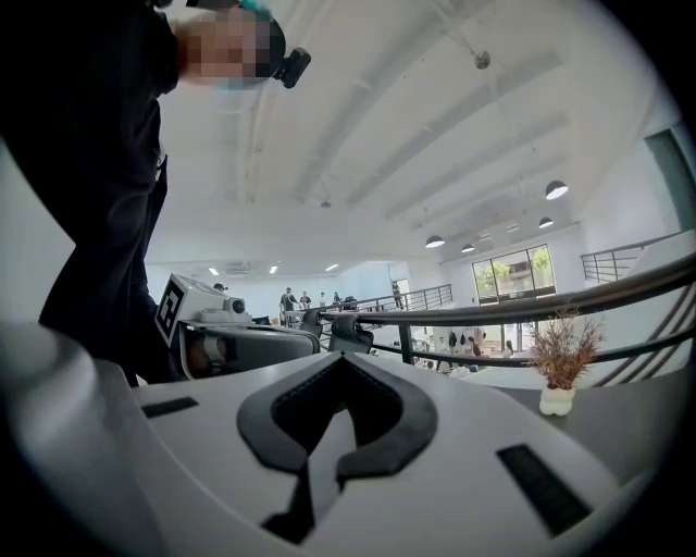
[INFO] the spot at (x=252, y=150) depth estimate: 1.80 m
[INFO] measured depth of the spot at (x=227, y=170): 2.11 m
[INFO] distance from the spot at (x=368, y=131) to the spot at (x=227, y=170): 2.40 m
